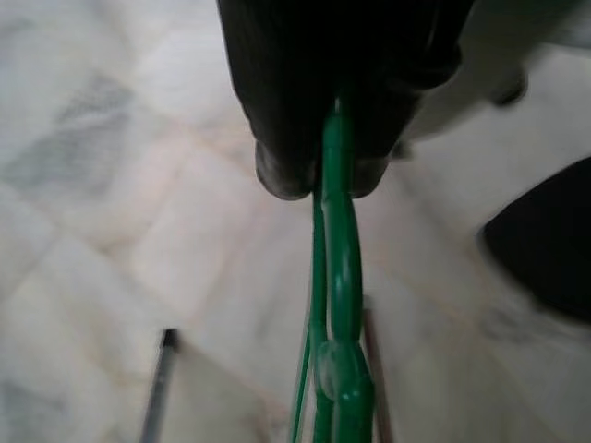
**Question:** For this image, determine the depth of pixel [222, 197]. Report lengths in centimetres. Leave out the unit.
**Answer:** 59.6

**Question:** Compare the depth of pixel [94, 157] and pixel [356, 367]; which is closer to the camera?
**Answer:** pixel [356, 367]

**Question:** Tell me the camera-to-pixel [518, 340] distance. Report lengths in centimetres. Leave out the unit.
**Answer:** 58.9

